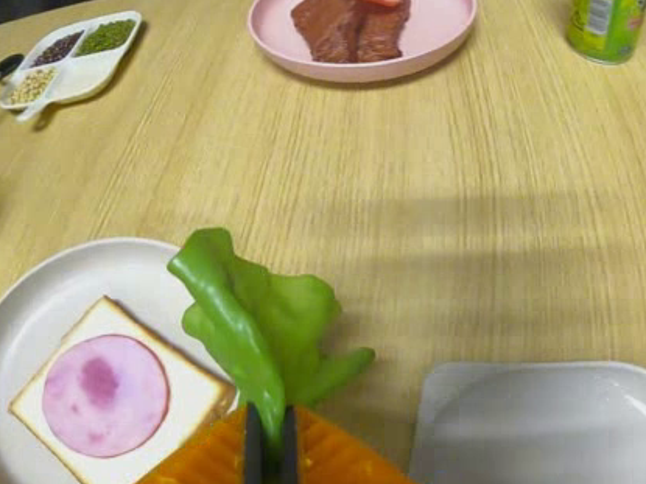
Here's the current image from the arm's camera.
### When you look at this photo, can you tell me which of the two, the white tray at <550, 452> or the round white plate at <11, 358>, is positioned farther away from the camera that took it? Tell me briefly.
Probably the round white plate.

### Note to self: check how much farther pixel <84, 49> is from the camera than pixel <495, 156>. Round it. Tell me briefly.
It's 6 inches deeper.

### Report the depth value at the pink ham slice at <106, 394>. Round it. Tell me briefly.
The depth is 9 inches.

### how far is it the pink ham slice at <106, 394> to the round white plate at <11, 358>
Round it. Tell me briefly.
Roughly 3 inches.

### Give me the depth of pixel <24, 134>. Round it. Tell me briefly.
17 inches.

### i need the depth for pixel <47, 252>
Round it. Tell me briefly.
Around 13 inches.

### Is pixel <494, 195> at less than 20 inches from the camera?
yes

